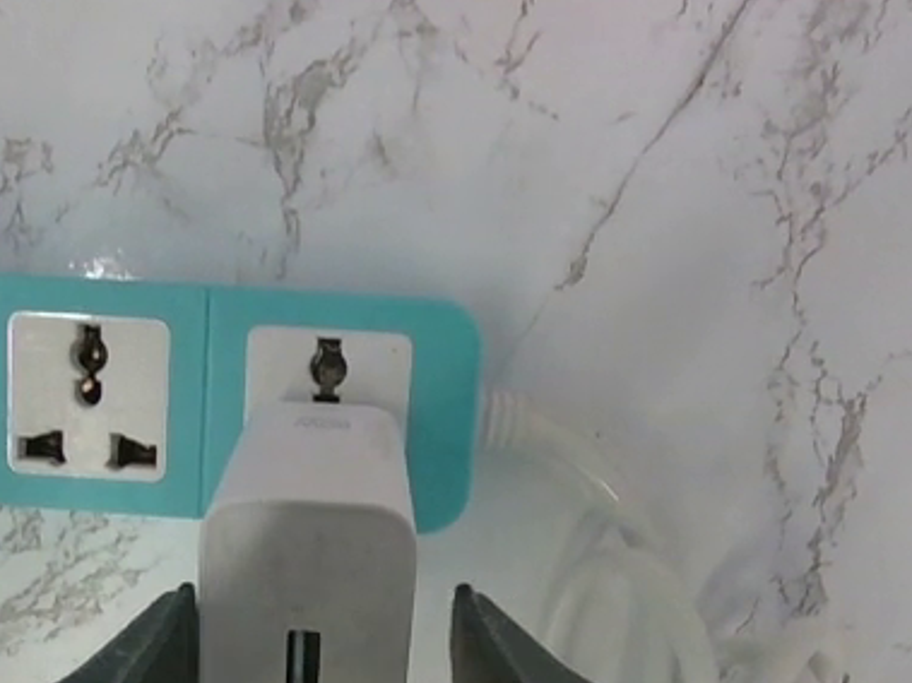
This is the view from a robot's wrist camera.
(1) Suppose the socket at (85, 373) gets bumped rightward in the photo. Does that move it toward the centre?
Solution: Yes.
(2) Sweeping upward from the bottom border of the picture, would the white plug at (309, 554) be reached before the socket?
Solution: Yes.
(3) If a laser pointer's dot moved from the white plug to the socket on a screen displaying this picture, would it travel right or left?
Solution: Left.
